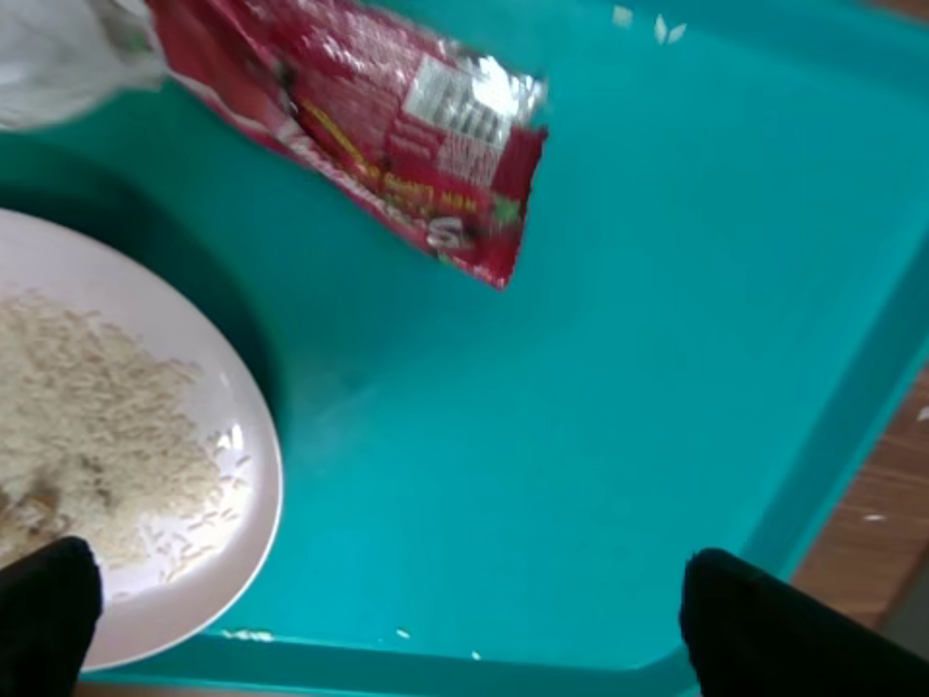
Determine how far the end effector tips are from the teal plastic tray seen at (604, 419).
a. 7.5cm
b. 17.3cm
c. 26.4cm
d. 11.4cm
b.
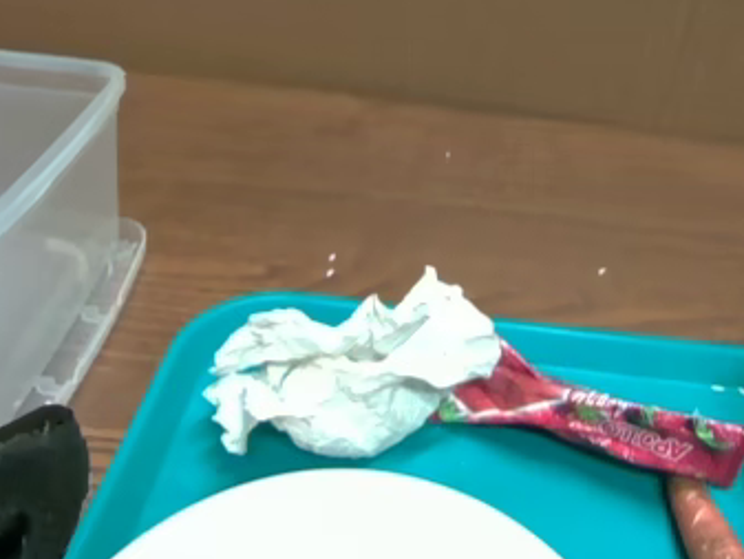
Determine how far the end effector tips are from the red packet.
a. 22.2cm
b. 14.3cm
a.
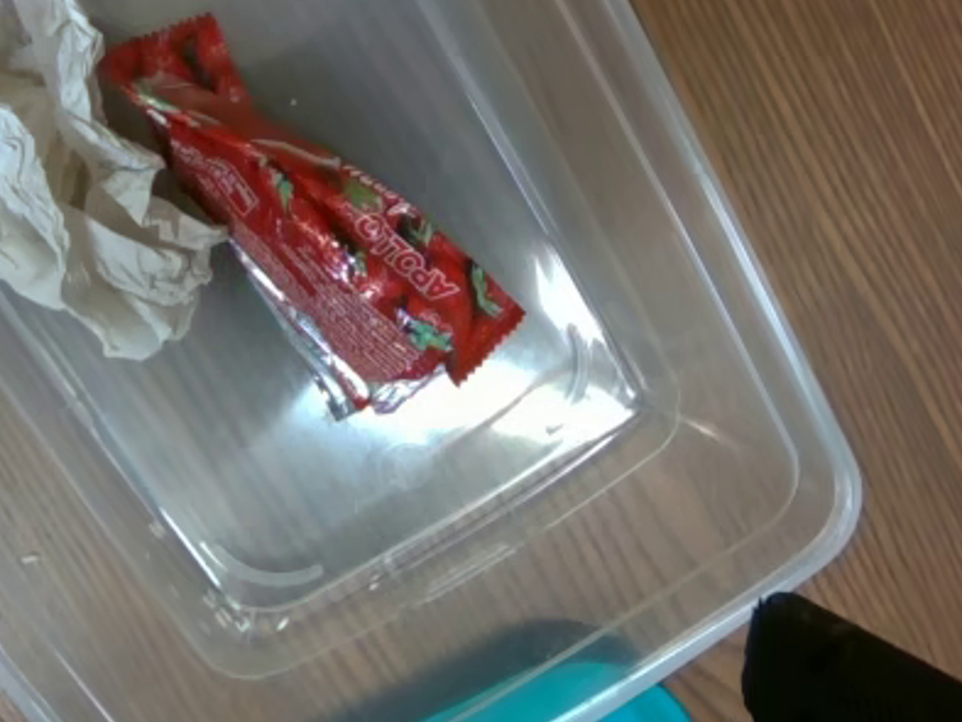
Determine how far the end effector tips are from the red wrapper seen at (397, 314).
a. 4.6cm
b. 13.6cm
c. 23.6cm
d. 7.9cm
b.
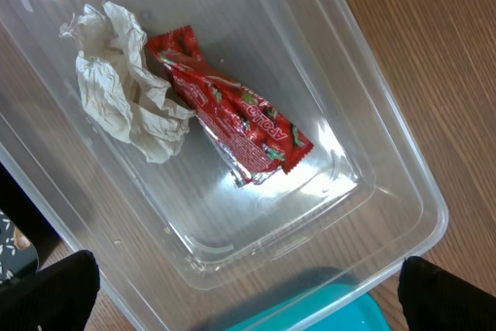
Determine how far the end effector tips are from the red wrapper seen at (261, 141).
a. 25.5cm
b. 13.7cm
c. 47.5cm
b.
